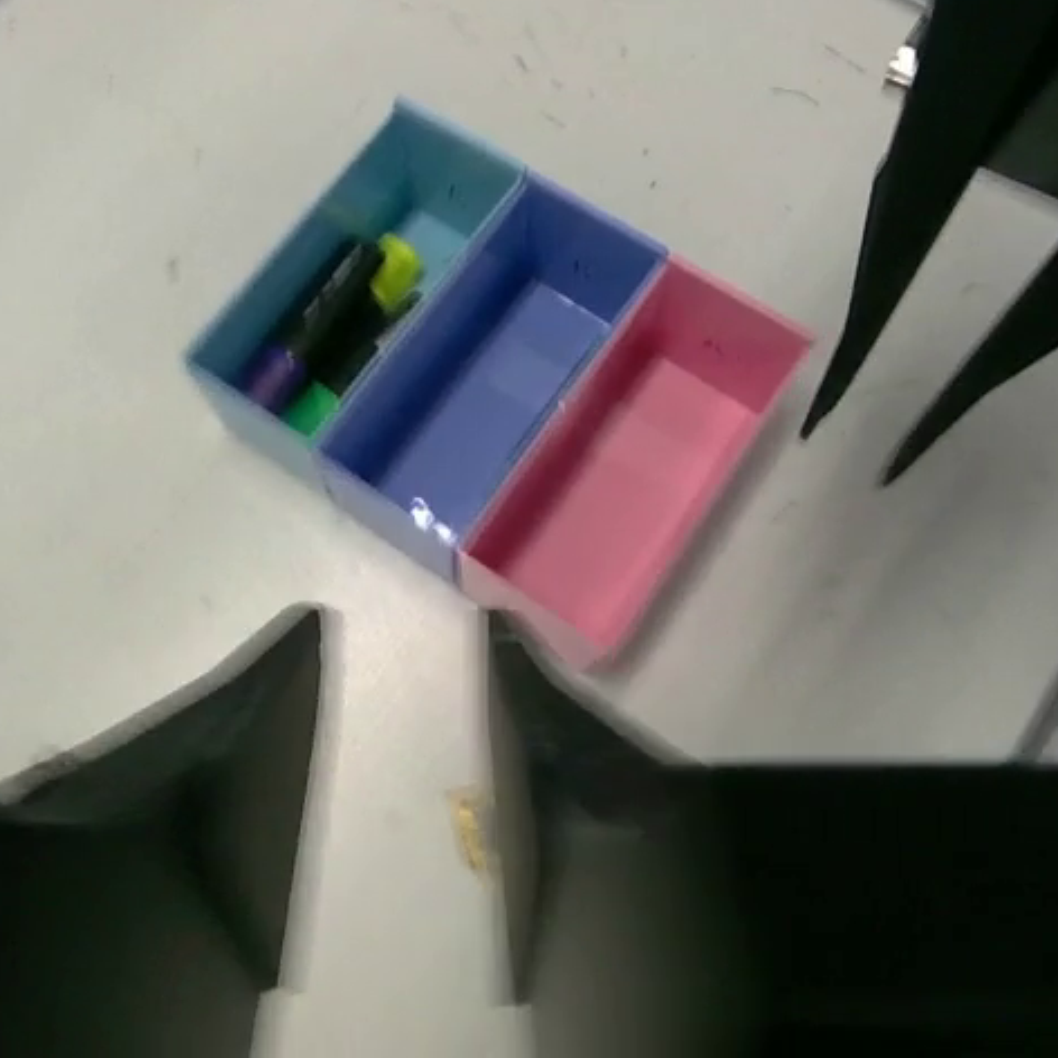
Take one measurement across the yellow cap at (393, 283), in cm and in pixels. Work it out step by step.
Real size ≈ 3.7 cm
Edges: (388, 311), (403, 241)
Size in the image = √((403 - 388)² + (311 - 241)²) = 72 px
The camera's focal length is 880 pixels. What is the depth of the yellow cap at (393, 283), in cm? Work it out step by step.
Distance from the camera = focal length × real size / size in the image = 880 × 3.7 / 72 = 45.2 cm
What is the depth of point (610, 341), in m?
0.392
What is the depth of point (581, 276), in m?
0.446
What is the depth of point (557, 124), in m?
0.490
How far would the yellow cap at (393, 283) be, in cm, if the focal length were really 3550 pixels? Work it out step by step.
Distance from the camera = focal length × real size / size in the image = 3550 × 3.7 / 72 = 182.4 cm
